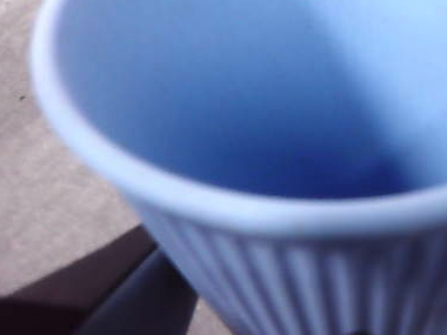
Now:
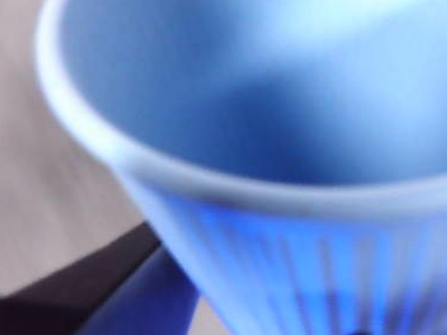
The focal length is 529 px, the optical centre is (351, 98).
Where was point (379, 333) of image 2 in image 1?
moved
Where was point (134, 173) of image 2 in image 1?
moved
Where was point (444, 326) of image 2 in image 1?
on the gripper
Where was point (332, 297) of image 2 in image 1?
moved
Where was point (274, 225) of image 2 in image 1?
moved
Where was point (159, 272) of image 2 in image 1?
on the gripper
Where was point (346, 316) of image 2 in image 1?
moved
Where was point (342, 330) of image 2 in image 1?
moved
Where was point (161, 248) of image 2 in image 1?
on the gripper
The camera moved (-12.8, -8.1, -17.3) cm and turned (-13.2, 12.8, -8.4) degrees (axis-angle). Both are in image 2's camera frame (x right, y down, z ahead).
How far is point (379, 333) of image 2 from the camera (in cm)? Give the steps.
In image 1: it moved, so can't triangulate
Estimated depth ≈ 7.7 cm
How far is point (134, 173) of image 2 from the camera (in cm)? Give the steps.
In image 1: it moved, so can't triangulate
Estimated depth ≈ 5.6 cm
